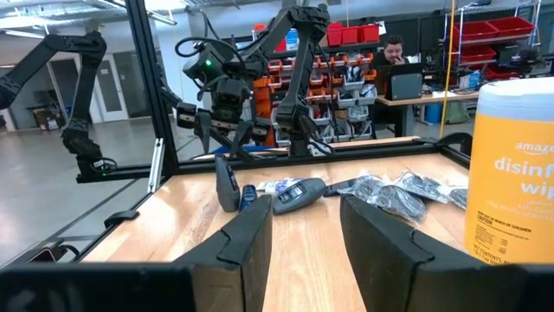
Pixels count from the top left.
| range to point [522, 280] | 0.035 m |
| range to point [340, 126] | 2.489 m |
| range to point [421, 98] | 2.200 m |
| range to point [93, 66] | 0.736 m |
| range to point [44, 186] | 3.380 m |
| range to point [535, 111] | 0.239 m |
